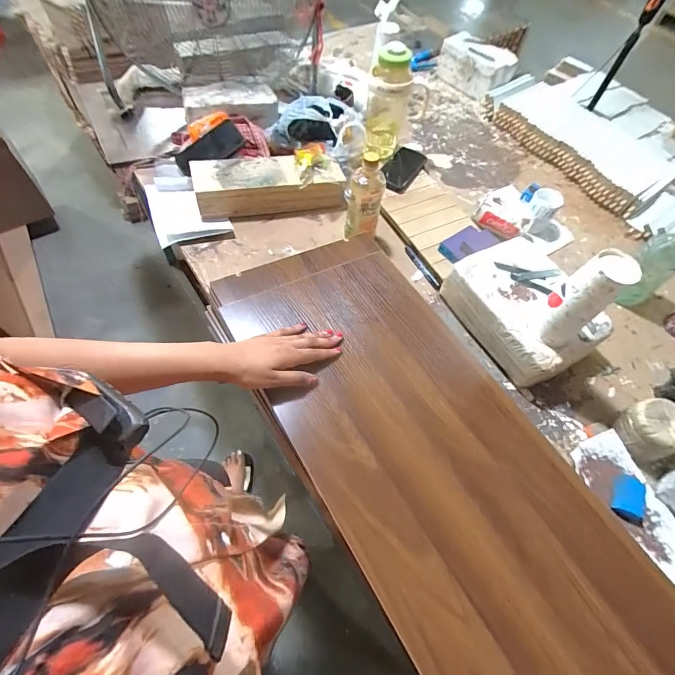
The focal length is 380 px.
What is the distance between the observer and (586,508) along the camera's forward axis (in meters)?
0.503

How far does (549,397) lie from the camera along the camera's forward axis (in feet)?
2.396

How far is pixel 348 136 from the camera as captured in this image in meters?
0.951

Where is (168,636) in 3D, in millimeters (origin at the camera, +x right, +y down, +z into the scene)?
(-89, 157, 199)

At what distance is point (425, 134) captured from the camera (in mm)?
1173

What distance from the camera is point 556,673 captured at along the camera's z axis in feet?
1.301

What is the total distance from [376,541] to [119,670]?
13.19 inches

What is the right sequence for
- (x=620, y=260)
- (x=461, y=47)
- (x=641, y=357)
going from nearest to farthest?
(x=620, y=260) < (x=641, y=357) < (x=461, y=47)

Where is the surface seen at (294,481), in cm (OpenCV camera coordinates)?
(-16.3, 54.3, 142.8)

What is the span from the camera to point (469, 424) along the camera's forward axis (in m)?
0.555

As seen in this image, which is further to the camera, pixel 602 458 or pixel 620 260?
pixel 602 458

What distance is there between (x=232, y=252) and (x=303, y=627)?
3.838 feet

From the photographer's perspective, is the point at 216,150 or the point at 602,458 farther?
the point at 216,150

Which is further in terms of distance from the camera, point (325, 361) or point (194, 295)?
point (194, 295)

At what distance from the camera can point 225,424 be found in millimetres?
1516

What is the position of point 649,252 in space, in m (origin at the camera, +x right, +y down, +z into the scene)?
(0.629, -0.172, 0.762)

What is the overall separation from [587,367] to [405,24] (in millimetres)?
1533

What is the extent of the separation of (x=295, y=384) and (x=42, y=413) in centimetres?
32.2

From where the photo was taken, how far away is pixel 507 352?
704mm

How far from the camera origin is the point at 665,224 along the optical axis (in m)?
0.934

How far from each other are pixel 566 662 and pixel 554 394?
0.444 m

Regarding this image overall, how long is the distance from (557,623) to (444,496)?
0.168 meters

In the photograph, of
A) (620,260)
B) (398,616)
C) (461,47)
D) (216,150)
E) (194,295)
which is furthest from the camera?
(194,295)
